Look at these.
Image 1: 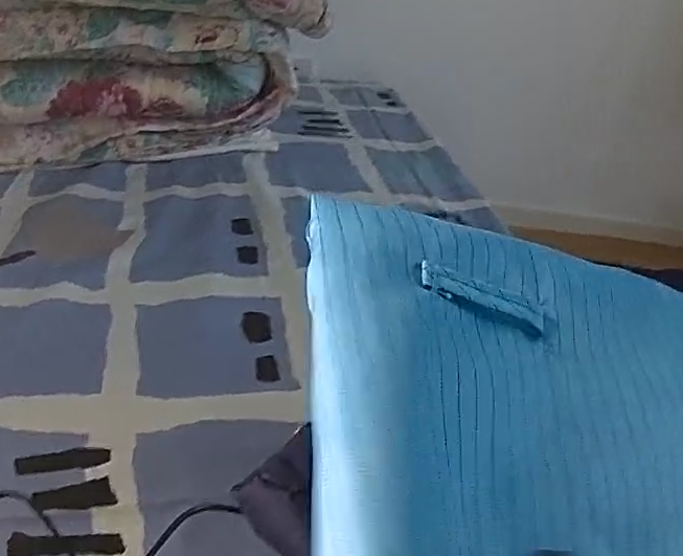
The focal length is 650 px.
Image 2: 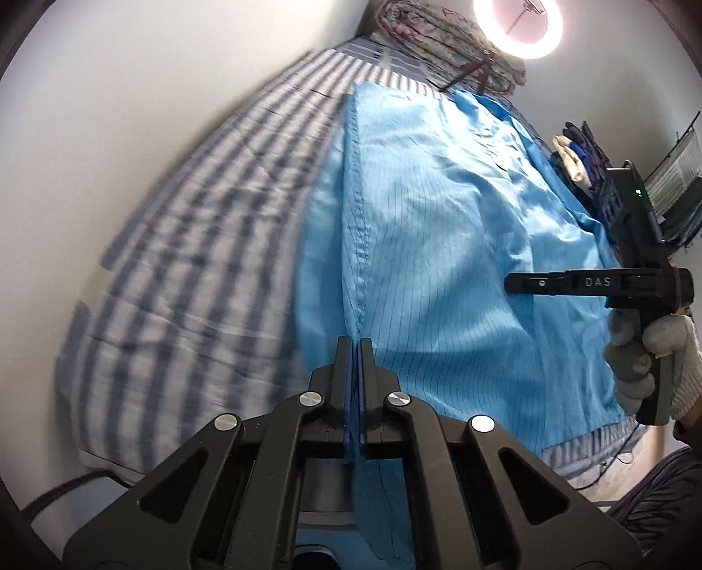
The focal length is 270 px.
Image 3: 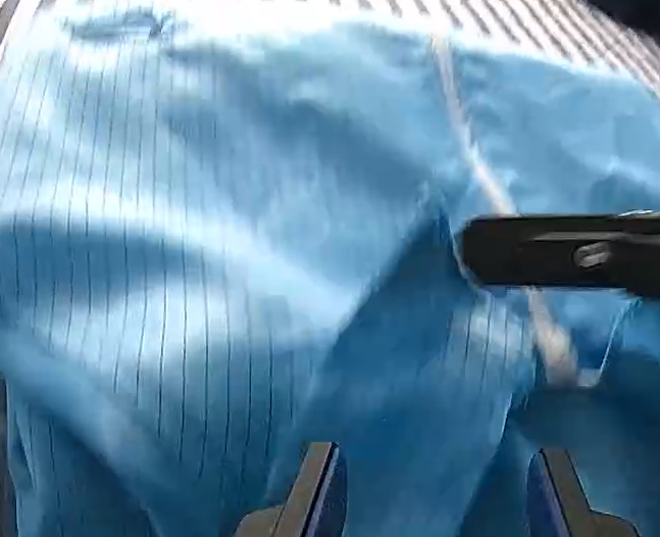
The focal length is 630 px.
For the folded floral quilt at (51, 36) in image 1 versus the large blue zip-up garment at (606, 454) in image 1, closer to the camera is the large blue zip-up garment.
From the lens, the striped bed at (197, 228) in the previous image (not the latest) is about 162 millimeters away.
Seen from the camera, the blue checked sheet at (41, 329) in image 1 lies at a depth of 470 millimeters.
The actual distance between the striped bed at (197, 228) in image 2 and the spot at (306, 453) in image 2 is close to 158 millimeters.
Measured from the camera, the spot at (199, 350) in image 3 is 152 millimeters away.
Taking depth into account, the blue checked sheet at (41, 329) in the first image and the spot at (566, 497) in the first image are 443 millimeters apart.
